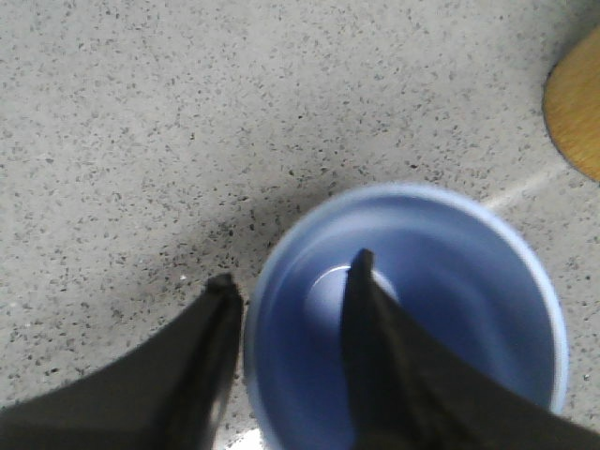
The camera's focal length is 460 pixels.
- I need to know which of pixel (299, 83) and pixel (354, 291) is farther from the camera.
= pixel (299, 83)
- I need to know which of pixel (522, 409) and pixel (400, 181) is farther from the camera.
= pixel (400, 181)
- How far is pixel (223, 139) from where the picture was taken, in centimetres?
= 23.3
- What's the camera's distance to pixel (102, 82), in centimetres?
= 23.9
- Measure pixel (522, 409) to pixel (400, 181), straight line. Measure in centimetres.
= 16.8
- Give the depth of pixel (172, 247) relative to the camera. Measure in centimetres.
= 22.1
